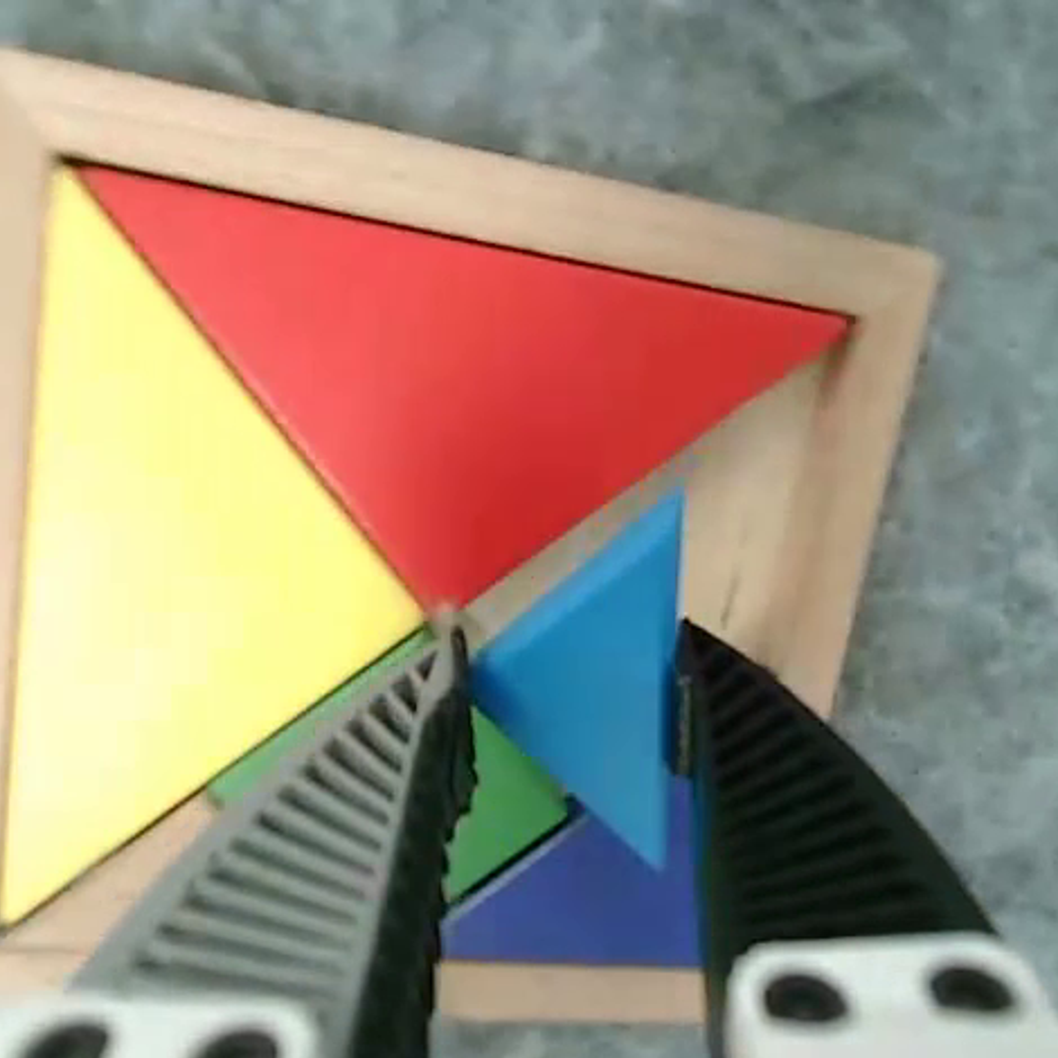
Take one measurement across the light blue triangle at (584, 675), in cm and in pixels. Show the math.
Real span ~ 2.5 cm
Opposite edges: (473, 670), (669, 680)
Span in pixels = sqrt((669 - 473)**2 + (680 - 670)**2) = 196 px
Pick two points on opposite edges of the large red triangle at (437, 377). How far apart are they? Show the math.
Real span ~ 4.3 cm
Opposite edges: (399, 573), (465, 242)
Span in pixels = sqrt((465 - 399)**2 + (573 - 242)**2) = 338 px
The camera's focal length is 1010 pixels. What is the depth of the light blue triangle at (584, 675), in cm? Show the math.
Distance = focal length * real span / span in pixels = 1010 * 2.5 / 196 = 12.9 cm
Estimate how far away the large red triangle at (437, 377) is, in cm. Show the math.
Distance = focal length * real span / span in pixels = 1010 * 4.3 / 338 = 12.8 cm
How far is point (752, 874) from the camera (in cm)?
9.0
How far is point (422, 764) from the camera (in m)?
0.102
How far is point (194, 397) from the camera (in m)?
0.126
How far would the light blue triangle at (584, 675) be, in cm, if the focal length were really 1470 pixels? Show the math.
Distance = focal length * real span / span in pixels = 1470 * 2.5 / 196 = 18.8 cm
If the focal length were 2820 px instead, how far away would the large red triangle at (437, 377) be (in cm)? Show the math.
Distance = focal length * real span / span in pixels = 2820 * 4.3 / 338 = 35.9 cm
